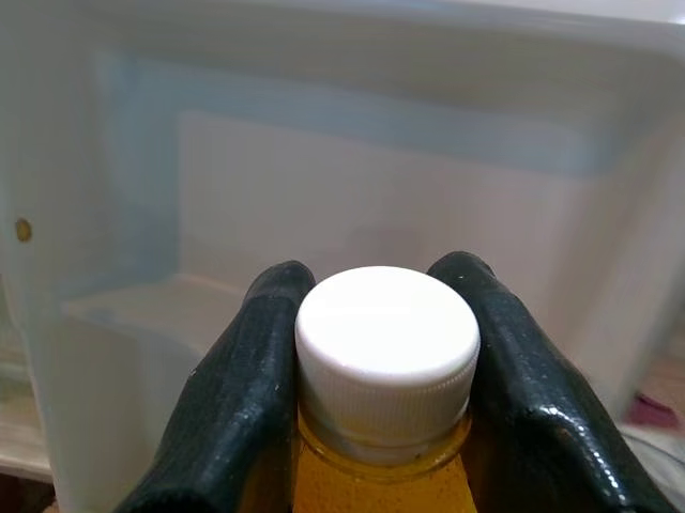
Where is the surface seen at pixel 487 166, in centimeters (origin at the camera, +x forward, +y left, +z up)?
(22.9, -7.6, 4.5)

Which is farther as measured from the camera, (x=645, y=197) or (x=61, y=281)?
(x=61, y=281)

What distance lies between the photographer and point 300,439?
66 mm

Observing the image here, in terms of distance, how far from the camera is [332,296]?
7.2 centimetres

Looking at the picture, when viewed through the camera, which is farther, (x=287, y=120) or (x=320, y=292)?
(x=287, y=120)

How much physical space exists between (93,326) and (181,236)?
8.5cm

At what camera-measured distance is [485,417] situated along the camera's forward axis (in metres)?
0.063

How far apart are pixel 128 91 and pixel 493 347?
0.288 metres

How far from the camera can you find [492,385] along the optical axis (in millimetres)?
62

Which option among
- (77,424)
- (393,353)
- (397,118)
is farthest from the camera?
(77,424)

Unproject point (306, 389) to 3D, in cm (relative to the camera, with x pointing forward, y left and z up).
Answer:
(6.5, 0.5, -2.0)

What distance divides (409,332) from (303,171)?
20.8cm

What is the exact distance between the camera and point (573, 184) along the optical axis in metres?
0.216

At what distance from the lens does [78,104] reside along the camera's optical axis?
26.8 centimetres

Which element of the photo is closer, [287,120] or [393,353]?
[393,353]

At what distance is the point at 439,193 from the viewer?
242 millimetres

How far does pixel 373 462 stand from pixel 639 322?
16.3 cm

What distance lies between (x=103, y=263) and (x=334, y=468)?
0.301 meters

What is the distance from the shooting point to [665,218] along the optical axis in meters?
0.168

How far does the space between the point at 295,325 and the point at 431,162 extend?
188 millimetres

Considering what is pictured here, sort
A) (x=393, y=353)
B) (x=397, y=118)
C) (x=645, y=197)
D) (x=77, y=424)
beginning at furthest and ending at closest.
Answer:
(x=77, y=424), (x=397, y=118), (x=645, y=197), (x=393, y=353)

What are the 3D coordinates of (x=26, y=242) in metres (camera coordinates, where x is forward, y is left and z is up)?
(0.269, 0.194, 0.006)

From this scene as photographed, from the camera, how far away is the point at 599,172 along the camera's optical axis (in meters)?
0.204
